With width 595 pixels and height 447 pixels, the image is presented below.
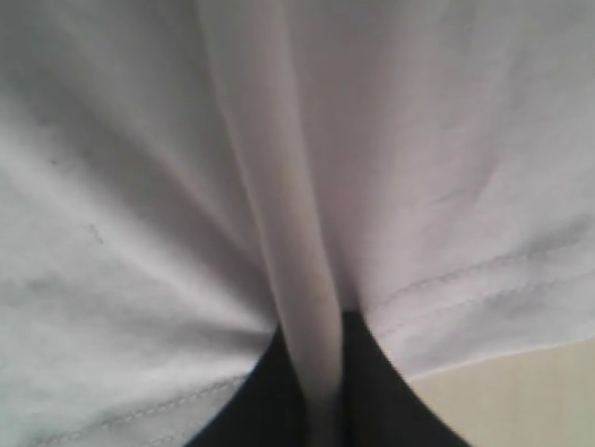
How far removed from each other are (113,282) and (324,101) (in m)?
0.054

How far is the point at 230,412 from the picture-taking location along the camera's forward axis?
81 mm

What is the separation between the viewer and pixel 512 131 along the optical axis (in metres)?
0.103

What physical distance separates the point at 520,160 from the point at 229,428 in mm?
72

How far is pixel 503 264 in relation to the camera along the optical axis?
0.116 metres

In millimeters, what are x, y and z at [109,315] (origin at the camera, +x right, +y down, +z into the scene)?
(-37, 18, 114)

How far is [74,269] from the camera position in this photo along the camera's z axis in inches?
4.26

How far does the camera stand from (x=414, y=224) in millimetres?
108

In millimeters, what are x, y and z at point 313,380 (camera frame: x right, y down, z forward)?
(3, 26, 93)

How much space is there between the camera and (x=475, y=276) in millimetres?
117

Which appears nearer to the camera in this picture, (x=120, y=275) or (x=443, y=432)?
(x=443, y=432)

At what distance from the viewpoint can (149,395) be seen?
123 mm

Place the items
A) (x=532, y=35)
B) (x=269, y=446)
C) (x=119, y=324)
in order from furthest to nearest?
(x=119, y=324) > (x=532, y=35) > (x=269, y=446)

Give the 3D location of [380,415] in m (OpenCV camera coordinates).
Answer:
(0.012, 0.027, 0.079)

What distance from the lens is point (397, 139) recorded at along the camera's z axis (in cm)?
9.8

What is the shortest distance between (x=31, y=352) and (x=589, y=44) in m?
0.120

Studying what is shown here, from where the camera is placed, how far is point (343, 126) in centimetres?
9.3

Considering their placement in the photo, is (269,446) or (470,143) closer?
(269,446)

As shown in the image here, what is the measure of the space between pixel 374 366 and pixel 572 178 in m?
0.054

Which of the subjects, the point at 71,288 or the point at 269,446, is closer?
the point at 269,446

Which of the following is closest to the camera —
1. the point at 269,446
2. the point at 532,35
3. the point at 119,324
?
the point at 269,446

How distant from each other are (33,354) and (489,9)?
0.108 m

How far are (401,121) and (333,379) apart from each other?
0.046 m
